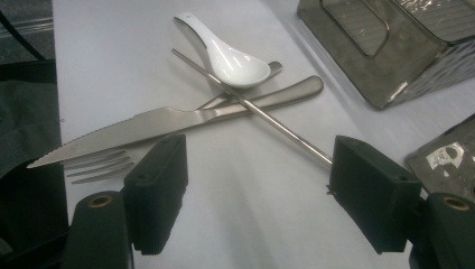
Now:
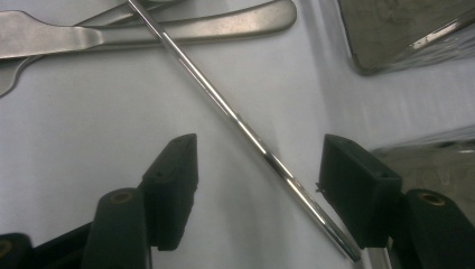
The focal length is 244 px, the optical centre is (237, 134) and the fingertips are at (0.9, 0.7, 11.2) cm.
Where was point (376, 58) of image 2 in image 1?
[382, 98]
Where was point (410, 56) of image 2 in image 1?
[402, 92]
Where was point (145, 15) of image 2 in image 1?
[238, 96]
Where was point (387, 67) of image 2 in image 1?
[390, 102]
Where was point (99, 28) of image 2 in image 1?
[212, 108]
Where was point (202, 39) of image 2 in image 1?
[272, 106]
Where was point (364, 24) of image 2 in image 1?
[366, 80]
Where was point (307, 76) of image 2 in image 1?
[342, 118]
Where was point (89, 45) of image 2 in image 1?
[207, 119]
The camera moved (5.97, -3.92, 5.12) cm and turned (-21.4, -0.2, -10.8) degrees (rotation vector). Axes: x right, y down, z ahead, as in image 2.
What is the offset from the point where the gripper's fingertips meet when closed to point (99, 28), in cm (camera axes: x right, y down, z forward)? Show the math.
Same point in image 1: (212, 108)
Lens distortion: small
Corrected for the turn = (212, 108) rotated by (21.4, 0.2, 10.8) degrees = (225, 3)
Parallax in x = 225 - 99 = 126 px
Pixels from centre = 225 - 237 = -12 px
Depth = (focal length * move right - pixels from centre * move ahead) / parallax = (244 * 5.97 - (-12) * 5.12) / 126 = (1456.68 - (-61.44)) / 126 = 1518.12 / 126 = 12.0 cm
Right of the camera = (x - centre x) * depth / focal length = (99 - 237) * 12.0 / 244 = -6.8 cm
Down from the camera = (y - centre y) * depth / focal length = (28 - 134) * 12.0 / 244 = -5.2 cm
Offset = (right, down, depth) - fingertips = (-6.8, -5.2, 12.0) - (0.9, 0.7, 11.2) = (-7.7, -5.9, 0.8) cm
Is that point where the fingertips would close? no
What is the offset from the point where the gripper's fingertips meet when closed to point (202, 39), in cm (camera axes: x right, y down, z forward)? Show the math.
Same point in image 1: (272, 106)
Lens distortion: small
Corrected for the turn = (272, 106) rotated by (21.4, 0.2, 10.8) degrees = (292, 14)
Parallax in x = 292 - 202 = 90 px
Pixels from centre = 292 - 237 = 55 px
Depth = (focal length * move right - pixels from centre * move ahead) / parallax = (244 * 5.97 - 55 * 5.12) / 90 = (1456.68 - 281.6) / 90 = 1175.08 / 90 = 13.1 cm
Right of the camera = (x - centre x) * depth / focal length = (202 - 237) * 13.1 / 244 = -1.9 cm
Down from the camera = (y - centre y) * depth / focal length = (39 - 134) * 13.1 / 244 = -5.1 cm
Offset = (right, down, depth) - fingertips = (-1.9, -5.1, 13.1) - (0.9, 0.7, 11.2) = (-2.8, -5.8, 1.9) cm
Is that point where the fingertips would close? no
